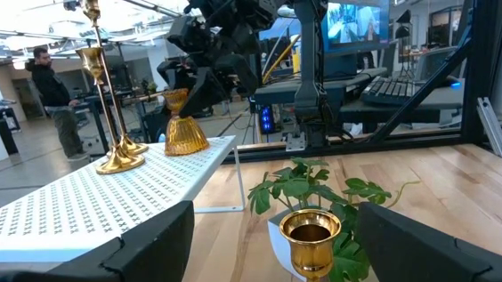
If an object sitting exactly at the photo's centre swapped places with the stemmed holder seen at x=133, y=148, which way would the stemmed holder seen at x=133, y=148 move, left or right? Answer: Right.
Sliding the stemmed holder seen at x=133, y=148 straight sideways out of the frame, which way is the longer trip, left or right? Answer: Right.
